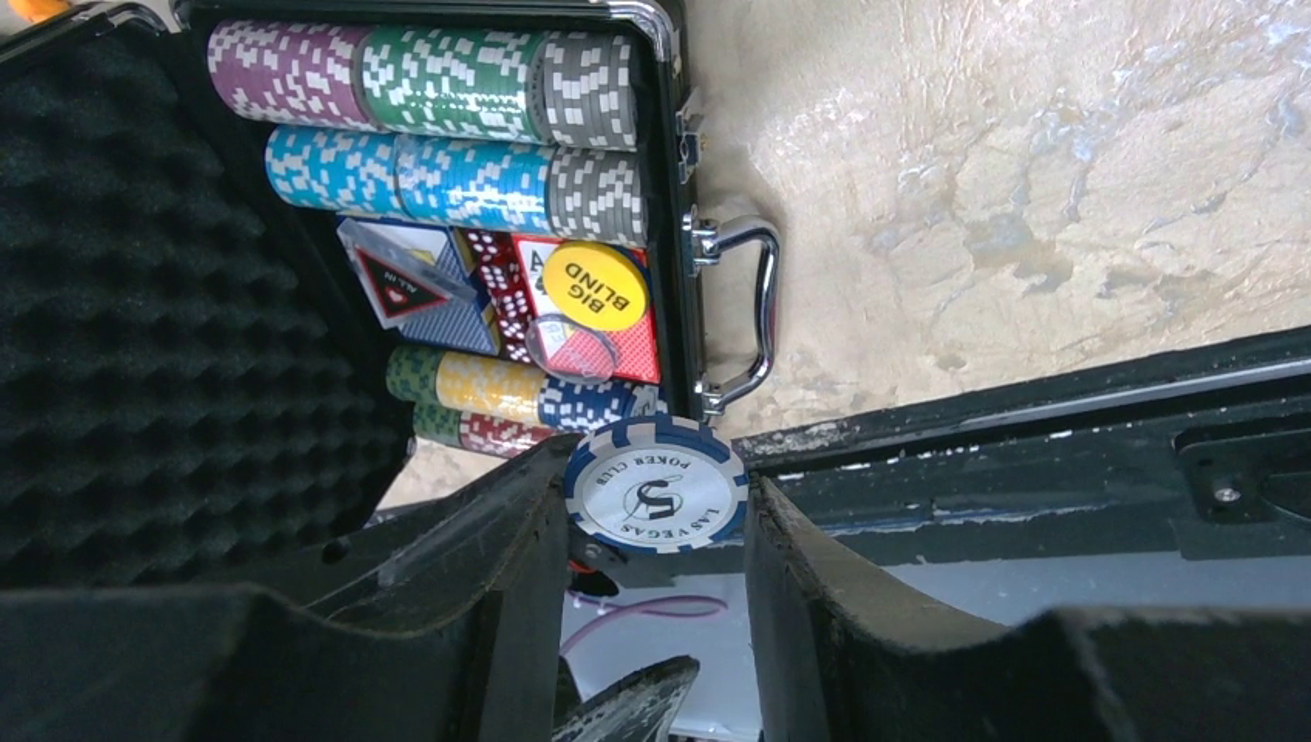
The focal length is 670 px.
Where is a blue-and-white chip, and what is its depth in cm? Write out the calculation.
Location: (657, 492)
Endpoints: (565, 483), (747, 483)
Size in pixels = 747 - 565 = 182 px
True size ≈ 3.8 cm
Depth = focal length × true size / size in pixels = 670 × 3.8 / 182 = 14.0 cm
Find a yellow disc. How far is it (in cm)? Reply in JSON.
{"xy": [597, 285], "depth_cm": 30.2}
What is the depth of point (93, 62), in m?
0.247
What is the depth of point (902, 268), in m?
0.297
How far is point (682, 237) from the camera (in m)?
0.275
